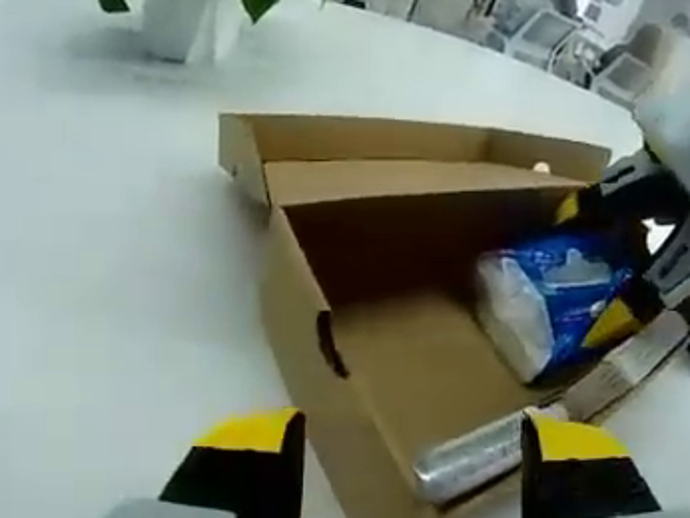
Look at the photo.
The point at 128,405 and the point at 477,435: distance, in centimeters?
The segment joining the point at 128,405 and the point at 477,435 has a length of 18.6 centimeters.
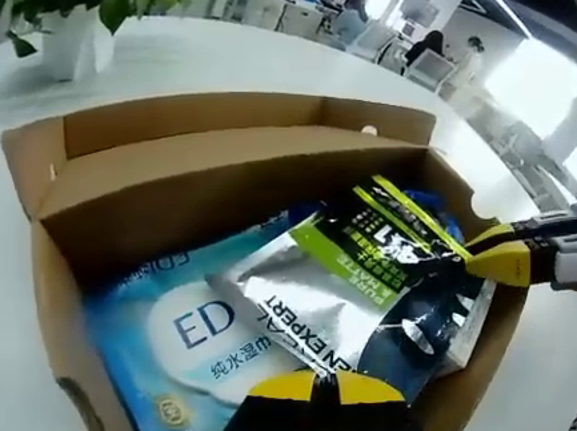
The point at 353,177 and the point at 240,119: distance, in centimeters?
The segment joining the point at 353,177 and the point at 240,119 has a length of 14.5 centimeters.
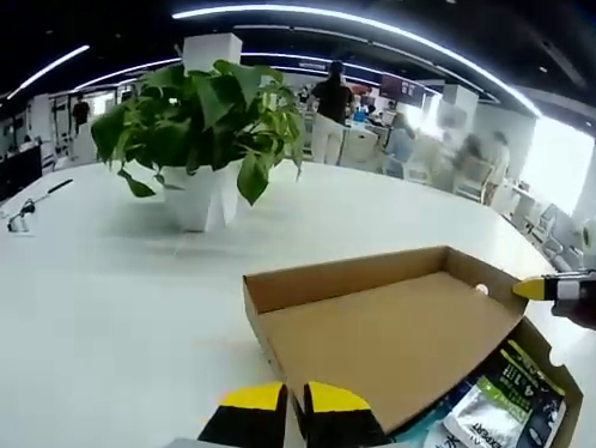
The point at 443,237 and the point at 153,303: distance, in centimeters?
The segment joining the point at 443,237 and the point at 153,303 has a length of 61.4 centimeters.
